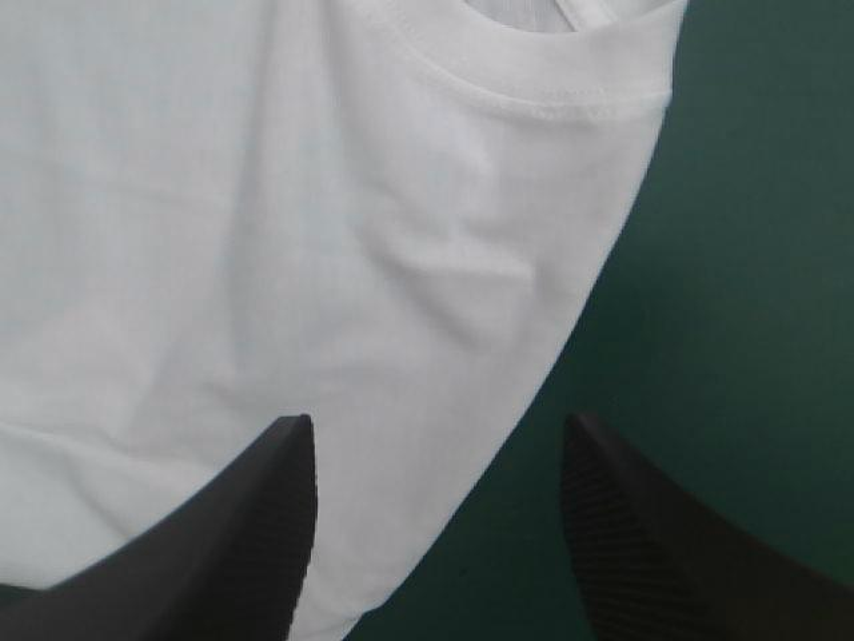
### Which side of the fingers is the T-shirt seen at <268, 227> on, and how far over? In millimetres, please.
52 mm left

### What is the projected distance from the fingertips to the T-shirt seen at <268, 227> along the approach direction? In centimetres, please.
10.3 cm

